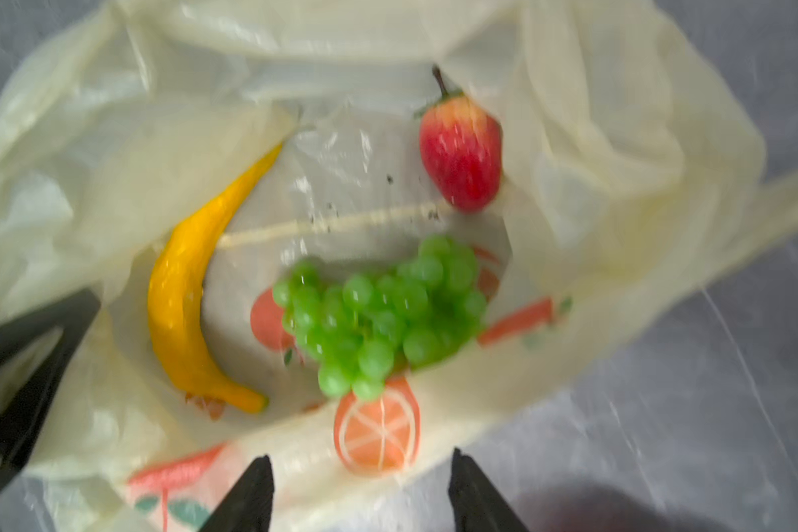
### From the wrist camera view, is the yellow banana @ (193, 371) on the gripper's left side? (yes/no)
yes

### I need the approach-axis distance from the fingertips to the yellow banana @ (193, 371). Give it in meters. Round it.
It's 0.11 m.

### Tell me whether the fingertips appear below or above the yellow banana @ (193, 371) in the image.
In the image, the fingertips are below the yellow banana @ (193, 371).

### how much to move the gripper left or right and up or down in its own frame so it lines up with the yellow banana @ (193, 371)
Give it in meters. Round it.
The gripper should go 0.11 m to the left and 0.06 m down.

